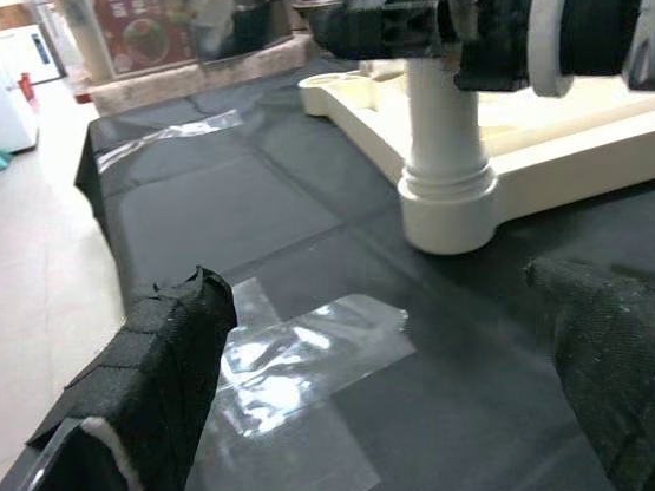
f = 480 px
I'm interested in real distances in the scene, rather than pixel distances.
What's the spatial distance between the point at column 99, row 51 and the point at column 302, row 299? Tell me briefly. Approximately 946mm.
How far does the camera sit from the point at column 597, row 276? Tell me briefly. Around 80mm.
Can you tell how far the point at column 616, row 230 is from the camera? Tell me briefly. Estimated at 255mm.
